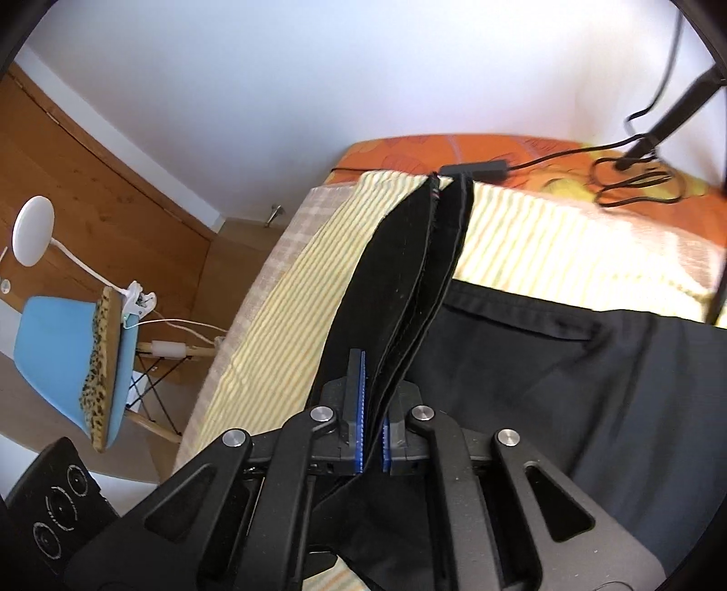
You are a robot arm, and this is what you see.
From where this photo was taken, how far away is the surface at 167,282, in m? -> roughly 1.214 meters
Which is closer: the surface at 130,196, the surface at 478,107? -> the surface at 478,107
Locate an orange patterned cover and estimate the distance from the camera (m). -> 477,150, 0.260 meters
